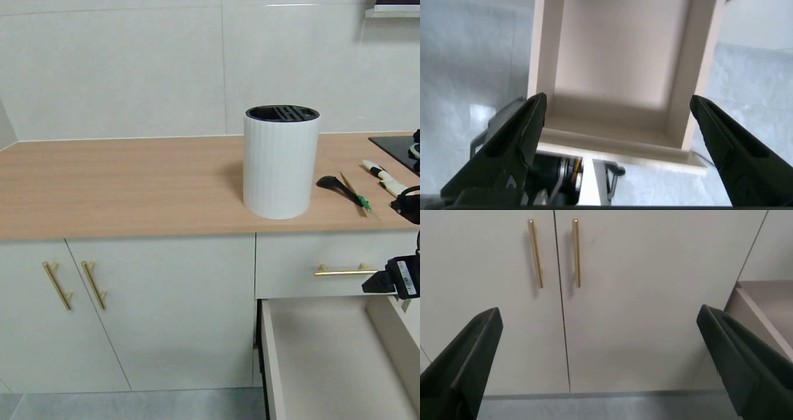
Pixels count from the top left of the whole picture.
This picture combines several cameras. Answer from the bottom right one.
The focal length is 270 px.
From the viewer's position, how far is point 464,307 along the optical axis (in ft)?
1.98

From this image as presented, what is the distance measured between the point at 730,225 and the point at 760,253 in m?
0.11

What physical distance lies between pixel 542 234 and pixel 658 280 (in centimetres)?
27.7

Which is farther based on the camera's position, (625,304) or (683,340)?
(683,340)

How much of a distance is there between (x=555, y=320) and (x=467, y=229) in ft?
0.94

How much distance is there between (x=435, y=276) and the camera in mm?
541

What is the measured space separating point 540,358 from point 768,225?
0.63 meters

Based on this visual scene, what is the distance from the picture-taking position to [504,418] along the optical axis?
917mm

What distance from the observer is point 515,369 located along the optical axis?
30.58 inches

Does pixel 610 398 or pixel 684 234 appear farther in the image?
pixel 610 398

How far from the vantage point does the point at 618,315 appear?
2.228 feet

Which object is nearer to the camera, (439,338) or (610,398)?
(439,338)

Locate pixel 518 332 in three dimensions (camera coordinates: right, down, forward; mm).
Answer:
(-233, 45, 678)

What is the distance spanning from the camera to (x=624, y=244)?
55.1 cm

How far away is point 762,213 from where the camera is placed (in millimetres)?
542

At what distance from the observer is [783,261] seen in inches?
24.71

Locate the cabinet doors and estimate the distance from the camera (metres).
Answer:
(558, 299), 0.624 metres

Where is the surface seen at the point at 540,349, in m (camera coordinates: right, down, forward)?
(-0.186, 0.100, 0.733)
